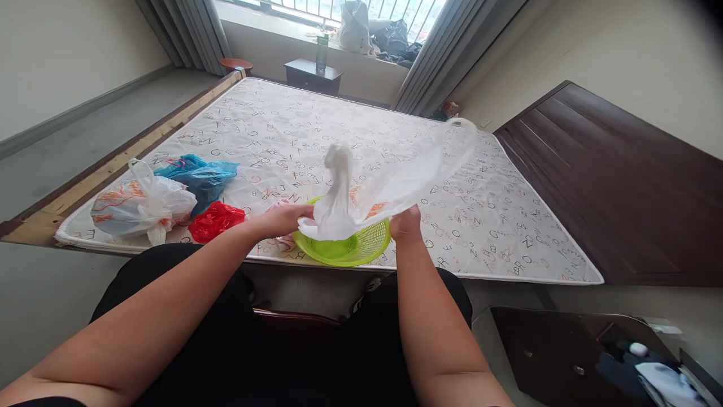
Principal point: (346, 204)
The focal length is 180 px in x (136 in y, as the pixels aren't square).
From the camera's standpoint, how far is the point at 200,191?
0.57 m

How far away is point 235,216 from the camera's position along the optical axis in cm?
56.2

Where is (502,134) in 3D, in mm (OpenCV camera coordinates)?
(1302, -774, 1461)

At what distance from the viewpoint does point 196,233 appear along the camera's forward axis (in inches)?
21.06

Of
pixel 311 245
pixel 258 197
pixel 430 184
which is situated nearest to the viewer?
pixel 311 245

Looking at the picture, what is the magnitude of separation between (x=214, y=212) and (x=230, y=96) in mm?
979

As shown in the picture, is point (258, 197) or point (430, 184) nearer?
point (258, 197)

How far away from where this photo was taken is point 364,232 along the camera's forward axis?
2.135 ft

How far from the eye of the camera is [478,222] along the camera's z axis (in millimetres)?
873

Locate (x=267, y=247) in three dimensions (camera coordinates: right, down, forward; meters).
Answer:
(-0.261, 0.191, 0.576)

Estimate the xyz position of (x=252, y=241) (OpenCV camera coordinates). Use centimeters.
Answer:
(-16.1, 8.5, 29.9)

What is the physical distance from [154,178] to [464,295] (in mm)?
851

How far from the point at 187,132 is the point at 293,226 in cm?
90.4

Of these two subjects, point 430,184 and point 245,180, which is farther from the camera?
point 430,184

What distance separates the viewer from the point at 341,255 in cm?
60.8

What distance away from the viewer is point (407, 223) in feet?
1.22

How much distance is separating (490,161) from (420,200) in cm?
87.2

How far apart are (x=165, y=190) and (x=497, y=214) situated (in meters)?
1.37

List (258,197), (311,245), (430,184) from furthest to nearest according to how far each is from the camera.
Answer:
(430,184) → (258,197) → (311,245)

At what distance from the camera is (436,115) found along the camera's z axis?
2002mm

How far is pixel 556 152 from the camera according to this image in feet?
3.66

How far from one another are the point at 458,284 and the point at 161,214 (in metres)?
0.77
